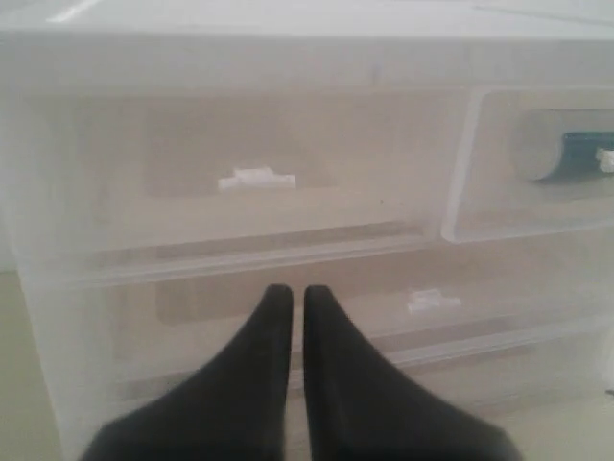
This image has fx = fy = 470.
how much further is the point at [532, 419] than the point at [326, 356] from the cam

22.7 cm

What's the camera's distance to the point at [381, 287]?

24.7 cm

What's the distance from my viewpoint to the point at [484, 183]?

23.1 cm

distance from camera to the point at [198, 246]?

21.1 cm

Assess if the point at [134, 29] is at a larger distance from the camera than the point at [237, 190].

No

